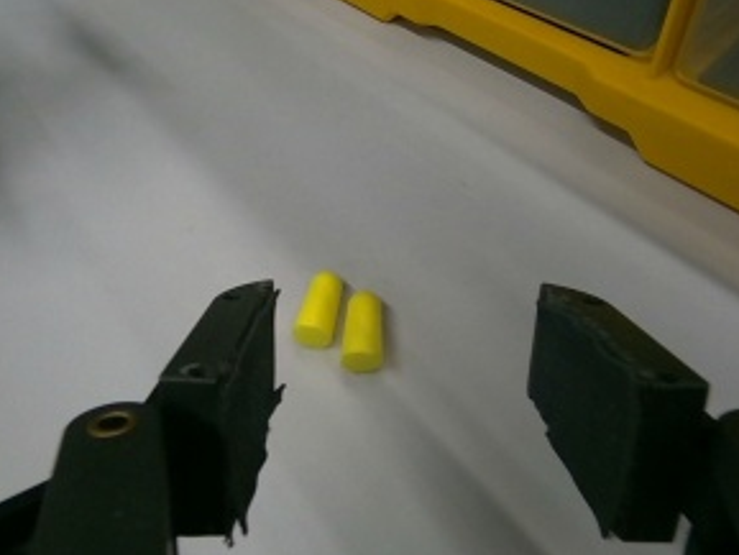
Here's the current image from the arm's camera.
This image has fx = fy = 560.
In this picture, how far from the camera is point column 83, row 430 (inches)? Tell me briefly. The depth at point column 83, row 430 is 2.4 inches.
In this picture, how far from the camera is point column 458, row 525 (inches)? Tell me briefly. The depth at point column 458, row 525 is 5.5 inches.
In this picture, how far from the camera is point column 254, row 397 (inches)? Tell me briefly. The depth at point column 254, row 397 is 3.3 inches.
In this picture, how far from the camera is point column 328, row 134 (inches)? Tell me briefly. The depth at point column 328, row 134 is 9.1 inches.
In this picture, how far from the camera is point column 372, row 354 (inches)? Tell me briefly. The depth at point column 372, row 354 is 6.3 inches.
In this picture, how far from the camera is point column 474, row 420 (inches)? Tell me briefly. The depth at point column 474, row 420 is 6.1 inches.
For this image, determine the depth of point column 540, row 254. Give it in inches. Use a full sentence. The distance between the camera and point column 540, row 254 comes out to 7.2 inches.
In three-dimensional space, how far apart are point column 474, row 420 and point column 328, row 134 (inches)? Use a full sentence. The real-world distance between point column 474, row 420 and point column 328, row 134 is approximately 5.2 inches.
